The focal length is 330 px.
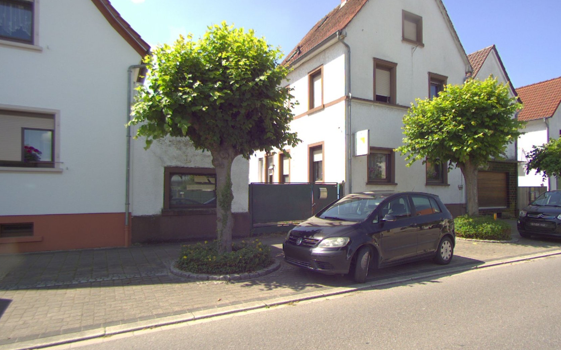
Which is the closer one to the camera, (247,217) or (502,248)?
(502,248)

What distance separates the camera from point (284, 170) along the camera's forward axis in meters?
17.2

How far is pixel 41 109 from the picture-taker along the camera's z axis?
26.8 ft

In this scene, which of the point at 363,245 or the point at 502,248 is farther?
the point at 502,248

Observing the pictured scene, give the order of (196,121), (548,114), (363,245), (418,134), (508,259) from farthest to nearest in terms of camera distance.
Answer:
(548,114), (418,134), (508,259), (196,121), (363,245)

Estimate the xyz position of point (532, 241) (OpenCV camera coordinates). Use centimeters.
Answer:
(752, 193, 987)

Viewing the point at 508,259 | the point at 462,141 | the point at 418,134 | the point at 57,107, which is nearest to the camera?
the point at 508,259

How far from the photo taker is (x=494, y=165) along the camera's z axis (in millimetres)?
17849

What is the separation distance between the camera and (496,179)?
1825cm

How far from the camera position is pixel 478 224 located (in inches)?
409

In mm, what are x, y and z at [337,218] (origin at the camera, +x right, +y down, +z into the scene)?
(1064, 783, 6212)

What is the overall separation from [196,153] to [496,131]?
9.50 metres

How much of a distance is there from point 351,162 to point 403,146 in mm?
2029

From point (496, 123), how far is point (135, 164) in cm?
1113

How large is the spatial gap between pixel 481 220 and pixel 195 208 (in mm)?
8971

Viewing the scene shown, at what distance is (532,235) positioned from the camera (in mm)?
11220

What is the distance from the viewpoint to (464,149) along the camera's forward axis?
10.1 metres

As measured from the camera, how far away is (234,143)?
6.97 m

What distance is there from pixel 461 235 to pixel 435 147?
9.31 feet

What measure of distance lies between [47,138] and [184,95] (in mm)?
4768

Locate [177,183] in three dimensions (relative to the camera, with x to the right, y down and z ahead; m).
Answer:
(-3.10, 0.25, 9.96)

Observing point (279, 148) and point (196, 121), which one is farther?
point (279, 148)

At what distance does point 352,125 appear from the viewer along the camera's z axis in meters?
13.0
